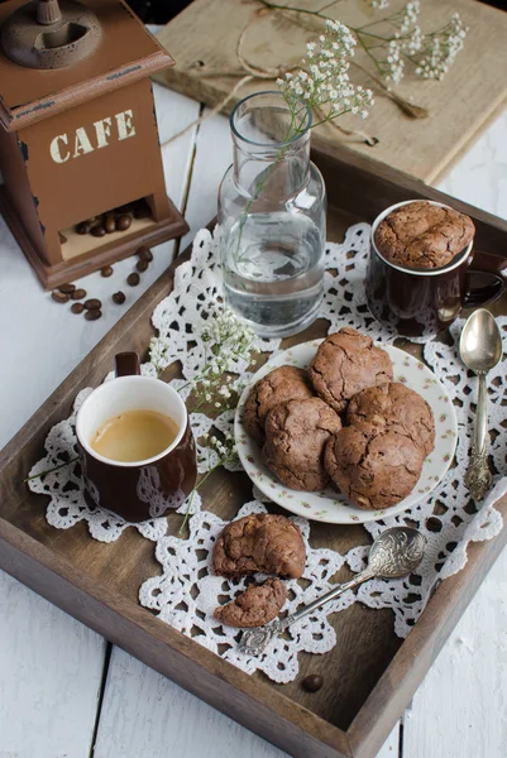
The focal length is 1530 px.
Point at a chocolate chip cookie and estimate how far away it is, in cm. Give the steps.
Location: (424, 235)
Opposite edges: (374, 239), (474, 230)
Size in pixels = sqrt((474 - 374)**2 + (239 - 230)**2) = 100 px
Real size ~ 6.7 cm
Depth = focal length * real size / size in pixels = 1530 * 6.7 / 100 = 102.5 cm
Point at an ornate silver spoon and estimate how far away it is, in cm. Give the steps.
Location: (479, 364)
Opposite edges: (479, 498), (482, 308)
Size in pixels = sqrt((482 - 479)**2 + (498 - 308)**2) = 190 px
Real size ~ 13.0 cm
Depth = focal length * real size / size in pixels = 1530 * 13.0 / 190 = 104.7 cm
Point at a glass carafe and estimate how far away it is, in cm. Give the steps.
Location: (272, 219)
Opposite edges: (267, 92), (277, 335)
Size in pixels = sqrt((277 - 267)**2 + (335 - 92)**2) = 243 px
Real size ~ 17.0 cm
Depth = focal length * real size / size in pixels = 1530 * 17.0 / 243 = 107.0 cm
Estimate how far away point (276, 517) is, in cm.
96.3
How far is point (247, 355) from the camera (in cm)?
105.4
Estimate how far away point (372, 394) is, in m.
0.971
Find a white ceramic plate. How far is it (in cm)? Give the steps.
Location: (330, 497)
Opposite edges: (247, 471), (454, 416)
Size in pixels = sqrt((454 - 247)**2 + (471 - 416)**2) = 214 px
Real size ~ 13.8 cm
Depth = focal length * real size / size in pixels = 1530 * 13.8 / 214 = 98.7 cm
